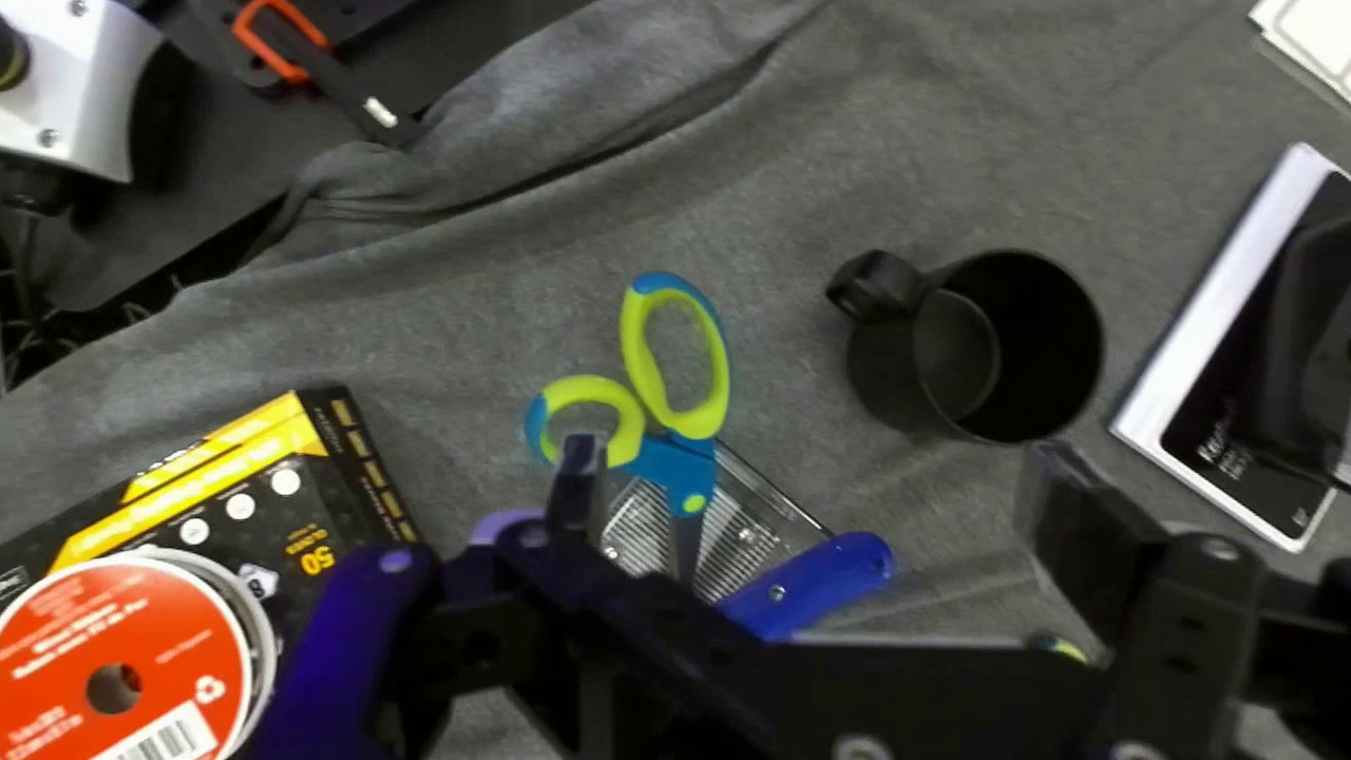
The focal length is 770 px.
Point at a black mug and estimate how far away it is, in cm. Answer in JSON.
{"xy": [977, 334], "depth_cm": 39.3}
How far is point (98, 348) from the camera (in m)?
0.39
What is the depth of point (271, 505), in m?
0.34
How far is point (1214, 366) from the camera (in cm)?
41.8
